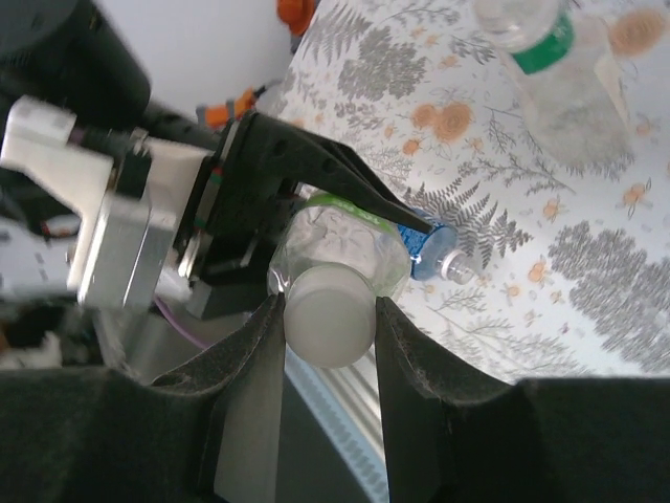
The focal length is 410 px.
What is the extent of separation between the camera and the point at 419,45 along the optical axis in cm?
51.4

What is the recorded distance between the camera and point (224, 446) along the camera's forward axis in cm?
6.3

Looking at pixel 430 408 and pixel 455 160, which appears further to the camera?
pixel 455 160

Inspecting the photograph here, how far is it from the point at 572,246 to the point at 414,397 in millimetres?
341

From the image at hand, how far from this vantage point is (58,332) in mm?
1265

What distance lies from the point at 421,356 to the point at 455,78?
17.87 inches

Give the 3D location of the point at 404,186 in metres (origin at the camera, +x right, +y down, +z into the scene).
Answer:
(0.081, -0.076, 0.491)

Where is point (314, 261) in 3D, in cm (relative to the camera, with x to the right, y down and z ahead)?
(-0.9, 0.5, 17.2)

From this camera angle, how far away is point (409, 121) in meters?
0.504

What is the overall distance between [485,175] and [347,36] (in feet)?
1.115

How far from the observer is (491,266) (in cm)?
40.1

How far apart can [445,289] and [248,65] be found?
0.554 meters

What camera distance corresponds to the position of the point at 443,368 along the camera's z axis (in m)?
0.081

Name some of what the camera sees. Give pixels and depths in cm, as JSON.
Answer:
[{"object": "bottle cap", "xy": [327, 315], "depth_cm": 13.6}]

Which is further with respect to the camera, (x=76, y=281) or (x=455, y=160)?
(x=455, y=160)

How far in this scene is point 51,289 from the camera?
0.444m

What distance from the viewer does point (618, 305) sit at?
0.324 meters

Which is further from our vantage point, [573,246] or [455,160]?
[455,160]
